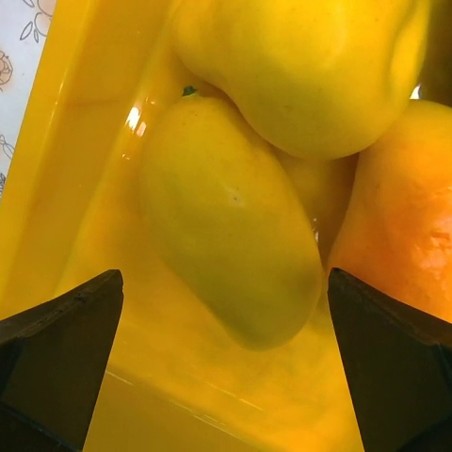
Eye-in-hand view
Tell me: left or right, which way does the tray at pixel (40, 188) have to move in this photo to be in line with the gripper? right
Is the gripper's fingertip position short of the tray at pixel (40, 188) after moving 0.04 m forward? no
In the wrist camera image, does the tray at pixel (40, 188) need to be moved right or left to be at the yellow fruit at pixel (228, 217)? right
